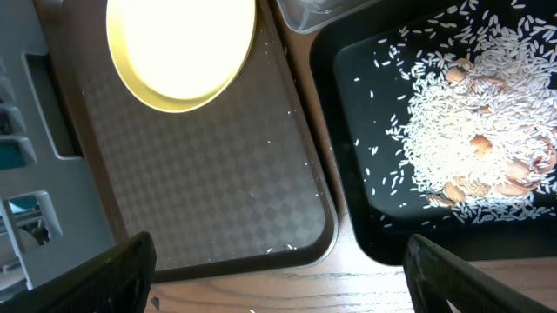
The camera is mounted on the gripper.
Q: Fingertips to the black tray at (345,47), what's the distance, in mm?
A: About 199 mm from the black tray at (345,47).
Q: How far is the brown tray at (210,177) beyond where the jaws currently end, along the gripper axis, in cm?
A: It's 20.0 cm.
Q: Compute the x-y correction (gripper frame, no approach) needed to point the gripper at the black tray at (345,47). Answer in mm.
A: The in-plane displacement from the gripper axis to the black tray at (345,47) amounts to 57 mm to the right and 55 mm up.
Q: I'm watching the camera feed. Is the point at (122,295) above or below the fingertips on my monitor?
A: In the image, the point at (122,295) is below the fingertips.
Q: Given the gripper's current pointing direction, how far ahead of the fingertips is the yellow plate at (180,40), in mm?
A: 250 mm ahead.
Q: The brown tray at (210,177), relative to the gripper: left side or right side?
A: Easy: left.
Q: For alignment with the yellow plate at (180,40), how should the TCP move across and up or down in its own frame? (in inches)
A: It's 4.1 in to the left and 2.3 in up in the gripper's frame.
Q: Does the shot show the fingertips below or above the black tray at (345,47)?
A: In the shot, the fingertips are below the black tray at (345,47).
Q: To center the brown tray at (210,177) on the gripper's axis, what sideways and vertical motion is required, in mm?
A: Aligning the claw with the brown tray at (210,177) in the gripper's frame takes 73 mm to the left and 80 mm down.
